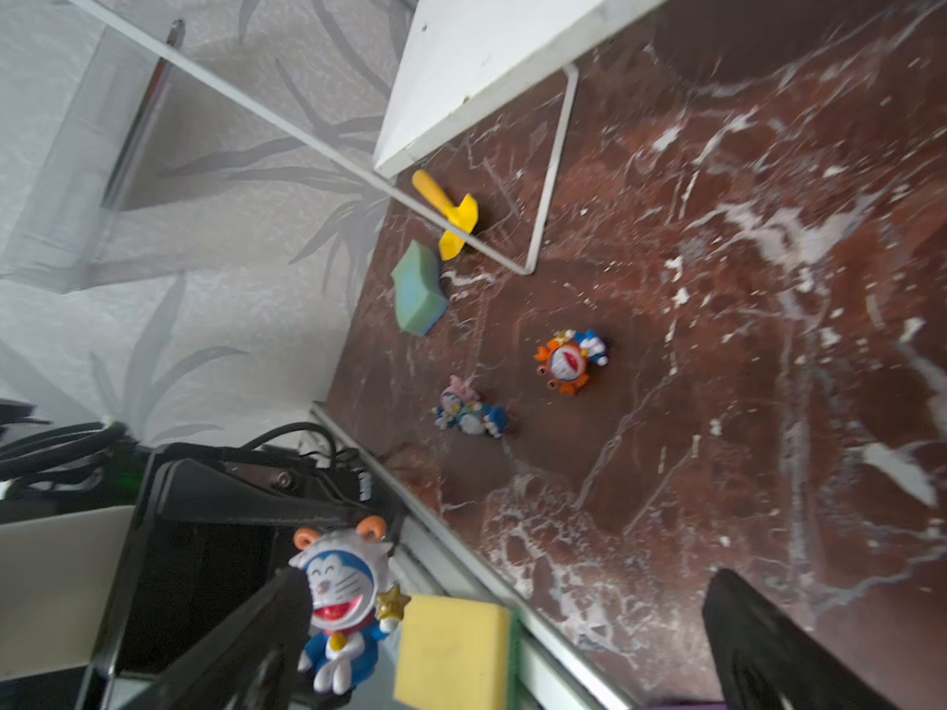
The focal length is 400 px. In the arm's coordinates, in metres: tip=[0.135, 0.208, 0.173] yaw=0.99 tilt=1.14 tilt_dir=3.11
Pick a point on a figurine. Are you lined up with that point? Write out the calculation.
Figurine: pixel (565, 358)
Going straight down, the gripper lands at: (750, 564)
Gap right in the image ≈ -0.084 m
Gap up in the image ≈ 0.124 m
Image right, in the arm's axes = (cos(yaw), sin(yaw)) = (cos(0.99), sin(0.99)) = (0.549, 0.836)
Image up, in the arm's axes = (-sin(yaw), cos(yaw)) = (-0.836, 0.549)
Move = gap right × image right + gap up × image up = -0.084 × (0.549, 0.836) + 0.124 × (-0.836, 0.549) = (-0.150, -0.002) m
Target = tip + move = (0.135, 0.208) + (-0.150, -0.002) = (-0.015, 0.206) m
Length of the move = √((-0.150)² + (-0.002)²) = 0.150 m
Lined up (within 0.02 m)? 0.150 ≥ 0.02, so no
